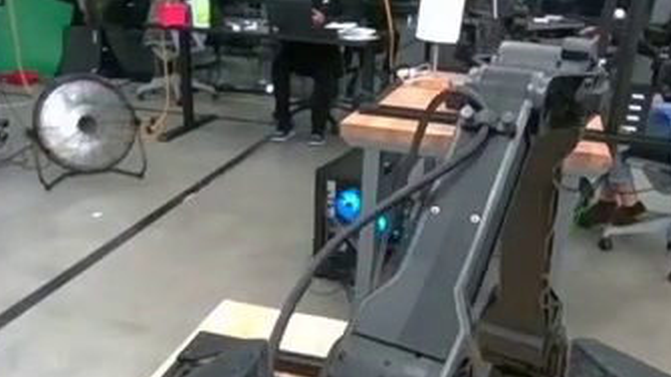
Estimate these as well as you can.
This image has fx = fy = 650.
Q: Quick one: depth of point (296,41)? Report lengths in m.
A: Around 4.44 metres.
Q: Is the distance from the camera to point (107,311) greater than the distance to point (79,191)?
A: no
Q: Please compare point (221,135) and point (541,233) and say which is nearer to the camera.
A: It's point (541,233).
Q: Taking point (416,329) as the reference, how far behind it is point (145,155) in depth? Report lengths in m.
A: By about 4.04 metres.
